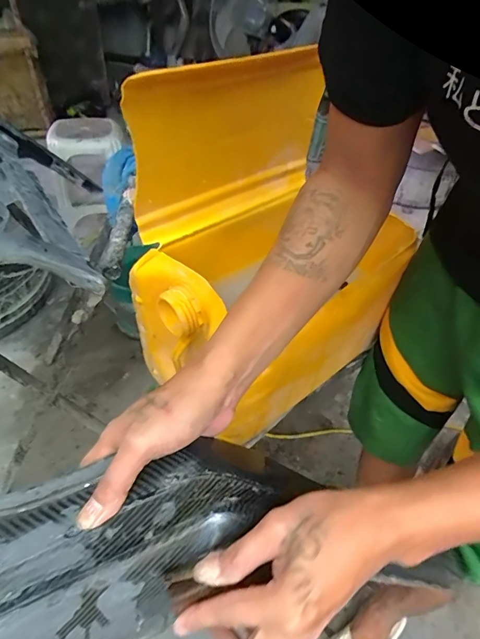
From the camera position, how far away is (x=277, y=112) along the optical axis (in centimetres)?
61.4

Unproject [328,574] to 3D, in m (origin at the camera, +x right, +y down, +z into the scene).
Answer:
(0.054, 0.155, 0.245)

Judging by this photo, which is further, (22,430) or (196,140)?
(22,430)

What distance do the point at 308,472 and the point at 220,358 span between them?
1029mm

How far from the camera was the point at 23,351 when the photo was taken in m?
1.48

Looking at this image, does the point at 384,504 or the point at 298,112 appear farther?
the point at 298,112

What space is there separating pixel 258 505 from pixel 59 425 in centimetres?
104.6

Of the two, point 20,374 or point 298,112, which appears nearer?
point 298,112

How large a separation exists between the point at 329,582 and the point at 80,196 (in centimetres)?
219.9

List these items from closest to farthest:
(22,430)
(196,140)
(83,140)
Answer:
1. (196,140)
2. (22,430)
3. (83,140)

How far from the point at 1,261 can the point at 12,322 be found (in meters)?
1.22

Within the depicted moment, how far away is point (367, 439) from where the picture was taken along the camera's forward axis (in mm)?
751

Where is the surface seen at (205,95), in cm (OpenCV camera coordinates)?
(-4.4, -28.8, 51.7)

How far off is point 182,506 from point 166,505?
13 mm

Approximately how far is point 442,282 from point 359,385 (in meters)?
0.28

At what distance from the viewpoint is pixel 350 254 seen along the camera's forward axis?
14.34 inches

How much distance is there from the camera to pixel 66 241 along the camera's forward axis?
0.57 meters

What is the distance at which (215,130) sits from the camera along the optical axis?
557 mm

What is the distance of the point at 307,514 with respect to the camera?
0.27m

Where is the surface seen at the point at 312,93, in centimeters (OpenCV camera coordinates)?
(11.3, -35.4, 63.0)

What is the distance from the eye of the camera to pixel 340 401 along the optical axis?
4.492 feet

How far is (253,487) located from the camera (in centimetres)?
31.4

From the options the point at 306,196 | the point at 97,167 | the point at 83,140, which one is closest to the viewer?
the point at 306,196
